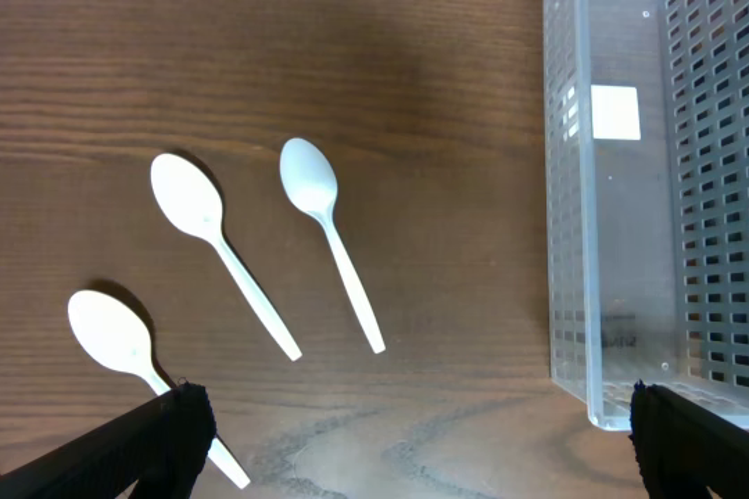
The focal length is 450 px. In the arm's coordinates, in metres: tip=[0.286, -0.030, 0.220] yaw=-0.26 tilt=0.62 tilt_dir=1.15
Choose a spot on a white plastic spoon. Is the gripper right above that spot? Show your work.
White plastic spoon: pixel (110, 327)
Spot straight below the gripper: (378, 346)
Gap right in the picture ~ -0.178 m
Gap up in the picture ~ 0.011 m
Picture right, in the arm's axes = (cos(yaw), sin(yaw)) = (cos(-0.26), sin(-0.26)) = (0.966, -0.257)
Picture up, in the arm's axes = (-sin(yaw), cos(yaw)) = (0.257, 0.966)
Move = gap right * picture right + gap up * picture up = -0.178 * (0.966, -0.257) + 0.011 * (0.257, 0.966) = (-0.169, 0.056) m
New position = tip + move = (0.286, -0.030) + (-0.169, 0.056) = (0.117, 0.026) m
Distance to move = sqrt((-0.169)**2 + 0.056**2) = 0.178 m
Lined up (within 0.02 m)? 0.178 >= 0.02, so no
